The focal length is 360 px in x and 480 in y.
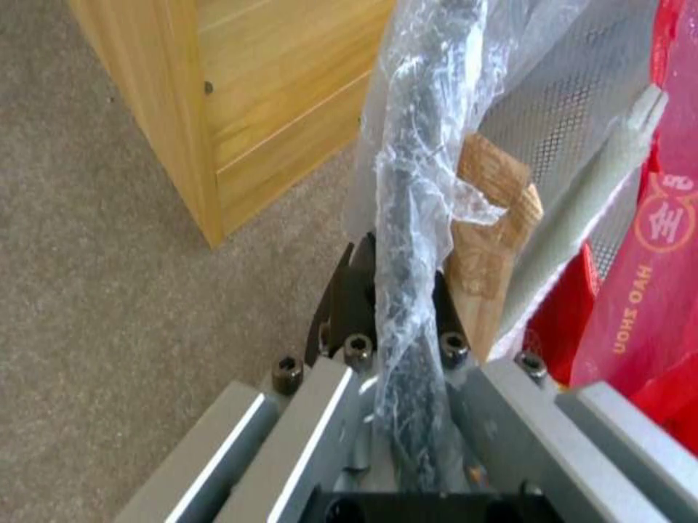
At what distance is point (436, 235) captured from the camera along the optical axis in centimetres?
10.5

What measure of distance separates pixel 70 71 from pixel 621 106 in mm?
555

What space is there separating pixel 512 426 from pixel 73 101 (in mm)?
533

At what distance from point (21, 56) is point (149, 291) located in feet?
0.906

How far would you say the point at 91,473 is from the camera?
322 millimetres

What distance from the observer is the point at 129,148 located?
42.0 centimetres

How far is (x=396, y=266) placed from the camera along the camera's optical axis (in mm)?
100

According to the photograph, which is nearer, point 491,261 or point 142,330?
point 491,261

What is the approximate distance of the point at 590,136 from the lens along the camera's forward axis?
0.588 feet

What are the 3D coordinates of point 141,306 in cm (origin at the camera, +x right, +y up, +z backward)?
(-22.0, -3.5, -37.4)

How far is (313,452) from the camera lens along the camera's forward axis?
71 mm

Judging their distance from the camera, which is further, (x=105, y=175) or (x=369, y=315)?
(x=105, y=175)

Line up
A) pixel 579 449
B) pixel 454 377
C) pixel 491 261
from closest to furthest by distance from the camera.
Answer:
pixel 579 449
pixel 454 377
pixel 491 261

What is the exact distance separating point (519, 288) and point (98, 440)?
376 mm

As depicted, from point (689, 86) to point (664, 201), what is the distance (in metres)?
0.042

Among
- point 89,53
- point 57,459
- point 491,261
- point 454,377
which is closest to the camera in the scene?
point 454,377

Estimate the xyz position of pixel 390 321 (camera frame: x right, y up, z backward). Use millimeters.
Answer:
(12, -12, -99)

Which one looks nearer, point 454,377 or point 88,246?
point 454,377

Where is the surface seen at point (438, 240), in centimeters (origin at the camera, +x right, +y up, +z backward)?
(2.7, 0.5, -10.5)

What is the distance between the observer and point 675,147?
17.7cm

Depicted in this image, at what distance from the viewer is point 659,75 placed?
6.70 inches

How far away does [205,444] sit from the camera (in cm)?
7.2

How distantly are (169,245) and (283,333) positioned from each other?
150 millimetres
